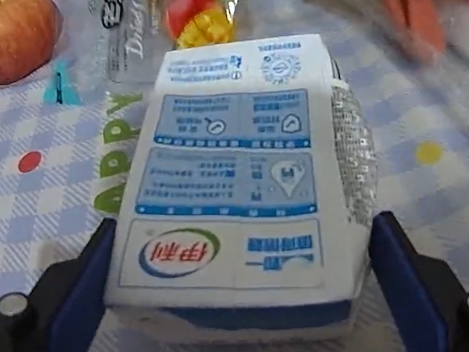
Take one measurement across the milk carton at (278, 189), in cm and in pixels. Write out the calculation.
True size ~ 7.8 cm
Edge pixels: (126, 189), (376, 189)
Size in pixels = 376 - 126 = 250 px
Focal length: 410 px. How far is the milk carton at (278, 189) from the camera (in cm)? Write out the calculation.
Distance from the camera = focal length * true size / size in pixels = 410 * 7.8 / 250 = 12.8 cm
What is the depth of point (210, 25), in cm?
19.9
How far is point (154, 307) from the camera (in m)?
0.094
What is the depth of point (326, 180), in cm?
12.0
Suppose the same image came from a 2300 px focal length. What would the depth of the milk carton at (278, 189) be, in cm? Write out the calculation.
Distance from the camera = focal length * true size / size in pixels = 2300 * 7.8 / 250 = 71.8 cm
